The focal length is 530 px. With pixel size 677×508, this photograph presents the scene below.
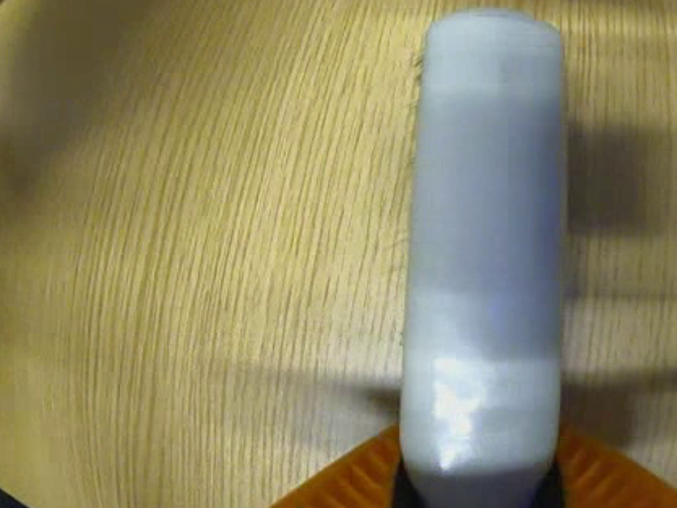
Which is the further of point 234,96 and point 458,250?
point 234,96

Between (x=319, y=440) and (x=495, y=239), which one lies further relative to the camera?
(x=319, y=440)

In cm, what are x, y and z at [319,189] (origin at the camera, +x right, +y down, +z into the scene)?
(-0.6, -2.3, 16.2)

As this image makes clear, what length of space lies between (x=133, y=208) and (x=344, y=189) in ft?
0.274

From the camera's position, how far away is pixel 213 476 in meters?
0.167

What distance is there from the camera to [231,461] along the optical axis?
0.542 feet

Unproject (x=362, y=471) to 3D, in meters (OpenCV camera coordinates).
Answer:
(0.003, 0.058, 0.114)

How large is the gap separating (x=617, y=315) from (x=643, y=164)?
51 millimetres

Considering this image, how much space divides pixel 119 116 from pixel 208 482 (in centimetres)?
16.1

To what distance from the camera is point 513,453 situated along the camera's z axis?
0.318 feet

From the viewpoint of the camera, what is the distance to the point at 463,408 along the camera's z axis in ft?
0.324

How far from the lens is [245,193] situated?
170 mm

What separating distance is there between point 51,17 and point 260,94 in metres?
0.168

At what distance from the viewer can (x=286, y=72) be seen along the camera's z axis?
0.170 metres

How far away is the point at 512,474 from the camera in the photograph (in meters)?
0.098

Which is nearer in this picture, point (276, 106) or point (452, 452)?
point (452, 452)

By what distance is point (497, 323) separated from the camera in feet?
0.317
